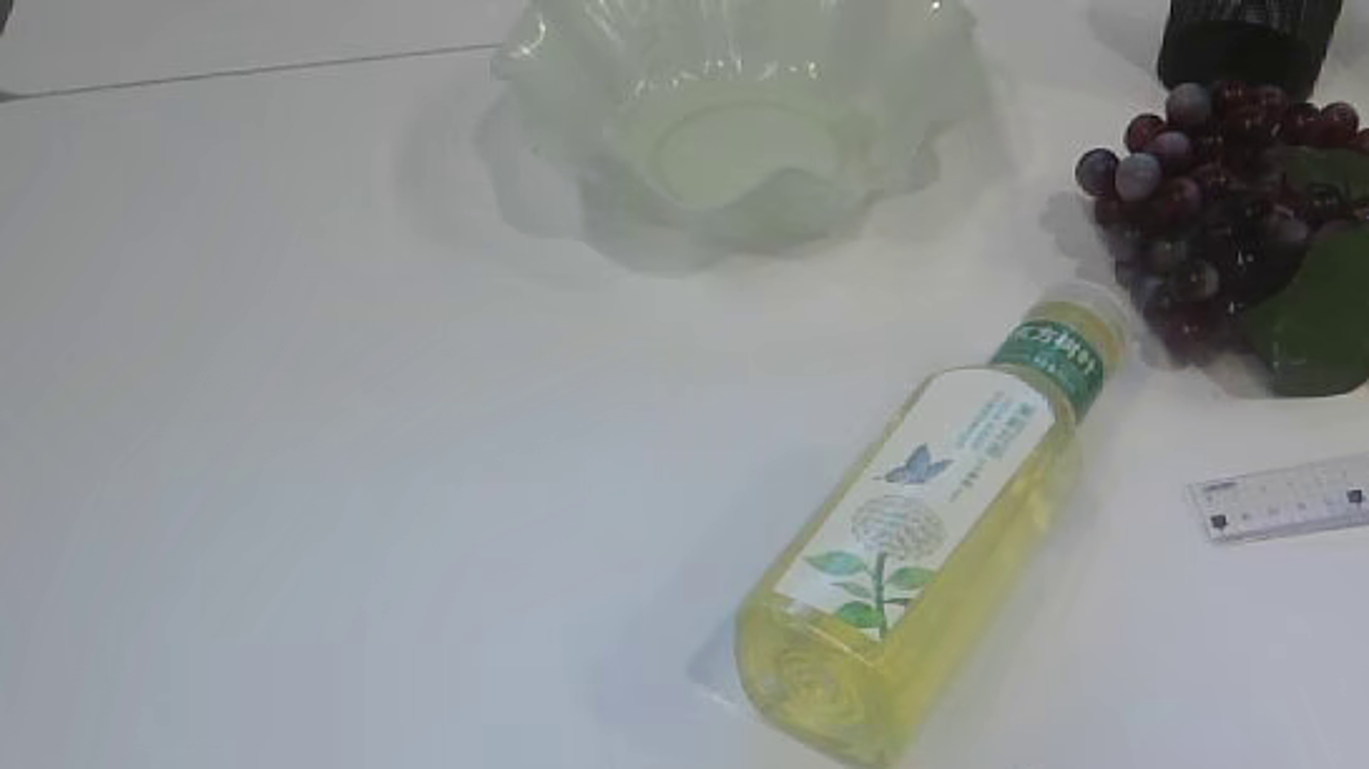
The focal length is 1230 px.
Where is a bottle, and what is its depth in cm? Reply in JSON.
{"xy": [857, 629], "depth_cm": 35.5}
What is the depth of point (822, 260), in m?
0.555
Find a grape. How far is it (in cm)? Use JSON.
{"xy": [1141, 174], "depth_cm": 49.8}
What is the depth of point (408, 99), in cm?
64.1
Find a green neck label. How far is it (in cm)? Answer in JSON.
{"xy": [1041, 345], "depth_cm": 44.5}
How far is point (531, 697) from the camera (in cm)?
41.8
